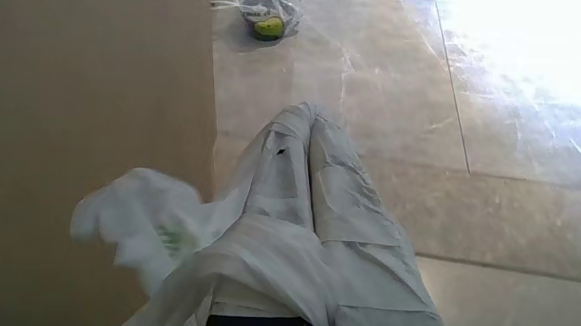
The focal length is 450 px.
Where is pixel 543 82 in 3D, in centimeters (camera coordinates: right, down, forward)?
(73.9, -23.8, 134.8)

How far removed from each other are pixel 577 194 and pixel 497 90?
37.1 cm

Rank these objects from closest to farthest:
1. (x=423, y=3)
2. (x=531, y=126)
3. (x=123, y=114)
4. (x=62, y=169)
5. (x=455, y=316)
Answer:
(x=62, y=169), (x=123, y=114), (x=455, y=316), (x=531, y=126), (x=423, y=3)

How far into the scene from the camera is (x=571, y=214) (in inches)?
40.53

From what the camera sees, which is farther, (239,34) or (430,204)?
(239,34)

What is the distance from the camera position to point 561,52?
1.47m

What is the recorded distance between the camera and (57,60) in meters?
0.26

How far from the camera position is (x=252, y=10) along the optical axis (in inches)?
50.35

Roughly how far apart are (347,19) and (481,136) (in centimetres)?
60.0

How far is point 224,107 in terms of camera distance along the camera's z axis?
1159 mm

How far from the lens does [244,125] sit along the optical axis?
112.2cm

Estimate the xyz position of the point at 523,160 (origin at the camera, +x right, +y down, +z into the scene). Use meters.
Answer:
(0.565, -0.006, 1.126)

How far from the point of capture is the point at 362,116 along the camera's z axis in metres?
1.18

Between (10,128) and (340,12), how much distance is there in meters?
1.42

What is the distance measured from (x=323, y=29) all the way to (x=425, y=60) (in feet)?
1.09

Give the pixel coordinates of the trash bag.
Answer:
[143,229]

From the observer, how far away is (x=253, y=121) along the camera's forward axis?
1.14 metres

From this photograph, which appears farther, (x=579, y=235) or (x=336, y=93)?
(x=336, y=93)
